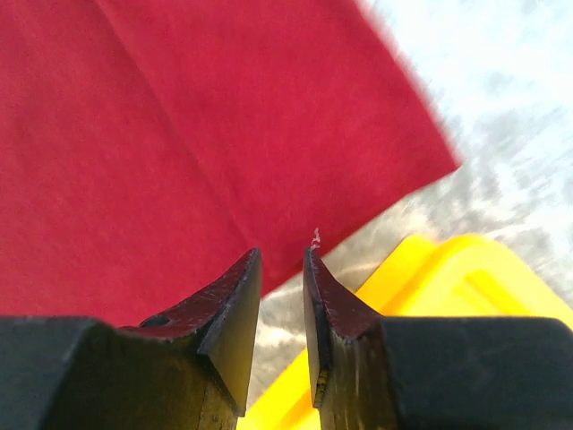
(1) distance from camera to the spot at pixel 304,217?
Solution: 7.5 in.
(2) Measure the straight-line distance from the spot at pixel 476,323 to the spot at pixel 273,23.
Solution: 6.4 in.
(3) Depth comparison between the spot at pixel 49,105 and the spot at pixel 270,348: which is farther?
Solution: The spot at pixel 270,348.
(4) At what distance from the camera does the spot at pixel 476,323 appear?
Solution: 1.3 in.
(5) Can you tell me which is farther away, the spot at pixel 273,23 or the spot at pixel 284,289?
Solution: The spot at pixel 284,289.
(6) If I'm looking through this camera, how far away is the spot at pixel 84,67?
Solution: 6.3 in.
